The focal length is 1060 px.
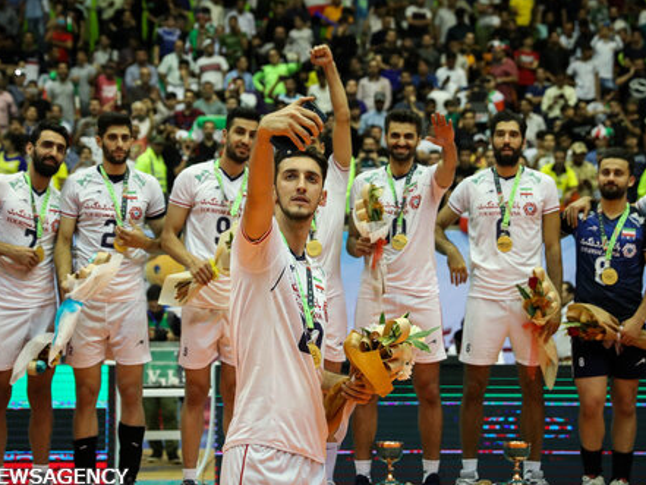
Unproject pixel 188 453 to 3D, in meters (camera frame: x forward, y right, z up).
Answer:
(7.27, -0.92, -1.44)

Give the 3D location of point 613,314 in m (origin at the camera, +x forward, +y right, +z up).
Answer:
(7.59, 2.06, -0.51)

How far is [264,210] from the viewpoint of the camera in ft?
13.1

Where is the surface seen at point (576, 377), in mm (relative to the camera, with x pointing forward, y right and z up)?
(7599, 1804, -959)

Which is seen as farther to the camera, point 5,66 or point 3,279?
point 5,66

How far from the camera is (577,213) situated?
780 centimetres

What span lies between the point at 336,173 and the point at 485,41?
1357 cm

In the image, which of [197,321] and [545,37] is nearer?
[197,321]

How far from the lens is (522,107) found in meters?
17.3

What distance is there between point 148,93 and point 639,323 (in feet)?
38.0

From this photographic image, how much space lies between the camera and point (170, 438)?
10.2 m

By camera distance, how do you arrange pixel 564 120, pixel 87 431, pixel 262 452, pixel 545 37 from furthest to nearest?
pixel 545 37 > pixel 564 120 > pixel 87 431 > pixel 262 452

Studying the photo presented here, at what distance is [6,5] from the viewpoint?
20096 millimetres

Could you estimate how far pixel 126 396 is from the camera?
7.37m

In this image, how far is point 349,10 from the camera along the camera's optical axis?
67.2ft

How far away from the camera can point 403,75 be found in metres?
17.8

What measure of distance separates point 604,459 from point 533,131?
29.5 feet

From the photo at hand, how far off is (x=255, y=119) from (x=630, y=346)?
3.08 meters

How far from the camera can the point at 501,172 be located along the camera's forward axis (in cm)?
789

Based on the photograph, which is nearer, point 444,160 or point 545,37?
point 444,160

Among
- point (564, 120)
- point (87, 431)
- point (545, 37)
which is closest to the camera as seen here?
point (87, 431)

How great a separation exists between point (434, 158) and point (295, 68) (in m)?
4.18

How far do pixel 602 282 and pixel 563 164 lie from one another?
7511 mm
